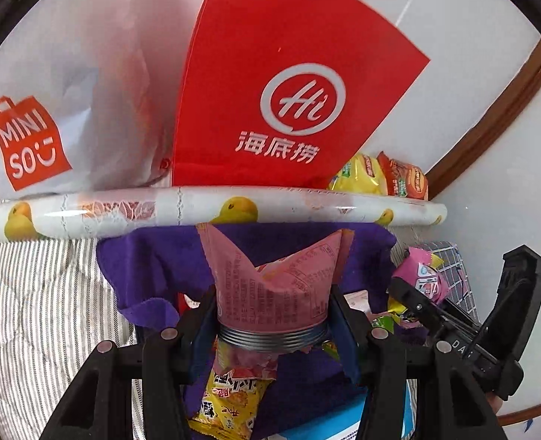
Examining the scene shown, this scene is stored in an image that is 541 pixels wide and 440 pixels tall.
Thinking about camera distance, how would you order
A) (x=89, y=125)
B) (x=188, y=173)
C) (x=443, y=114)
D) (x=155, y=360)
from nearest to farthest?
(x=155, y=360) → (x=89, y=125) → (x=188, y=173) → (x=443, y=114)

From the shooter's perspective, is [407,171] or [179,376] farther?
[407,171]

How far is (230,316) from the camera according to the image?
8.5 cm

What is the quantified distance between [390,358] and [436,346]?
2.2 cm

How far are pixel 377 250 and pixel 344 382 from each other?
0.624 ft

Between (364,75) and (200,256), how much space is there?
9.65 inches

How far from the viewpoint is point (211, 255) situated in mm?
90

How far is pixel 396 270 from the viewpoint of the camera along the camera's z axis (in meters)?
0.191

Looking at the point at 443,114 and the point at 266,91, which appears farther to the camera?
the point at 443,114

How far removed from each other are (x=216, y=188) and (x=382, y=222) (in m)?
0.263

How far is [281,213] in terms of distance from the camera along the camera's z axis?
0.251m

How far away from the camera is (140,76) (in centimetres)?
16.3

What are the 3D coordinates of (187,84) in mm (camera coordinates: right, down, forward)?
(-69, -113, 158)

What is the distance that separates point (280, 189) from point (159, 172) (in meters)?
0.156

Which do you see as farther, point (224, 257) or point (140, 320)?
point (140, 320)

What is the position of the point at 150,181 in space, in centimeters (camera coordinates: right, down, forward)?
(-14.8, -4.9, 25.3)

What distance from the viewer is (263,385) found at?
169 millimetres

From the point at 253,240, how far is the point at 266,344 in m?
0.172

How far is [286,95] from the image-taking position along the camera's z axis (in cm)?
18.8

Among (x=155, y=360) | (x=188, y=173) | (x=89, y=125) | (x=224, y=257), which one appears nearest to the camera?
(x=155, y=360)

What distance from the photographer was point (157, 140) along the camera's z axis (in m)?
0.232

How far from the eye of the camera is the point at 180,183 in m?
0.257

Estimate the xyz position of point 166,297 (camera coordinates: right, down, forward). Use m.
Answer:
(-0.096, 0.069, 0.186)
